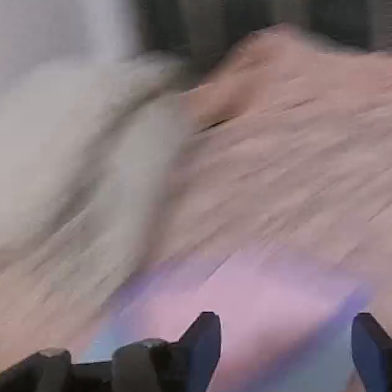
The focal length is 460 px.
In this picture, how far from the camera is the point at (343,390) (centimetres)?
Approx. 17.5 centimetres.

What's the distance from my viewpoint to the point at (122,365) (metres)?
Approx. 0.090 metres.

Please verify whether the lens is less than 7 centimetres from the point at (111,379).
No.

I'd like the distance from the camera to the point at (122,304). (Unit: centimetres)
Approx. 25.5 centimetres.

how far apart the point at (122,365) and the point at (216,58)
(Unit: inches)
Approx. 26.3 inches.

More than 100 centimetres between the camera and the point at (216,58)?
No.

